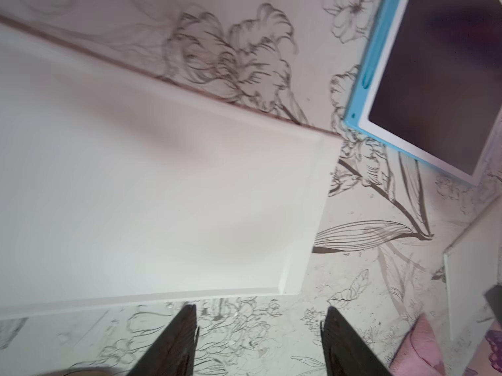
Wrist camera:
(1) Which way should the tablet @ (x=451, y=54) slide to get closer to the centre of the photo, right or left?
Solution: left
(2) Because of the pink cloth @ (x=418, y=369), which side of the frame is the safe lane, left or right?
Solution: left
